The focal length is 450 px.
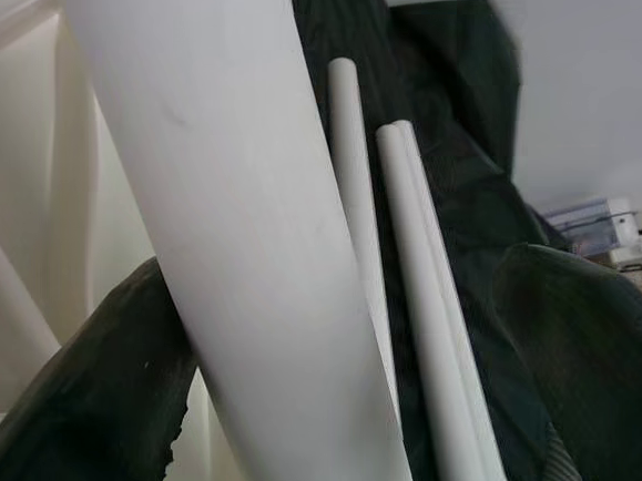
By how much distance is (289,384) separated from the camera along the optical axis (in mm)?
76

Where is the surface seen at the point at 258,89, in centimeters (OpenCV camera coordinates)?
(-0.9, -2.2, 6.7)

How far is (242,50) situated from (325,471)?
71mm

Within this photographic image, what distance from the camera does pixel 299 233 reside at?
7.2cm

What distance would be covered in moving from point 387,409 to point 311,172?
0.050 meters

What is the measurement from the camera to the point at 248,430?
79 millimetres

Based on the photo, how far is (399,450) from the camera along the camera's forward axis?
90 mm

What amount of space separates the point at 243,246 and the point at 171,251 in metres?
0.012

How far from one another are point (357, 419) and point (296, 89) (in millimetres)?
57

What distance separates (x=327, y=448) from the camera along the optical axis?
79mm

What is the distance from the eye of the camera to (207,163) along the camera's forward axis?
0.220 ft

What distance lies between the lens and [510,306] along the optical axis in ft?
0.299

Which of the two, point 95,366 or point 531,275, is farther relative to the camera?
point 531,275

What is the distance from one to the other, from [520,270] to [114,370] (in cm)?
7.4

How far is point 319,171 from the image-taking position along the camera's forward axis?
0.243 feet

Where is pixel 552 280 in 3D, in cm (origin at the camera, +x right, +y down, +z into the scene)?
(4.0, 0.7, 7.9)

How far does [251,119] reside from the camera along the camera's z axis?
67 millimetres

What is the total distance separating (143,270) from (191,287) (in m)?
0.010

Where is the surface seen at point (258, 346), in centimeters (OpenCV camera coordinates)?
(-1.0, 1.7, 7.4)
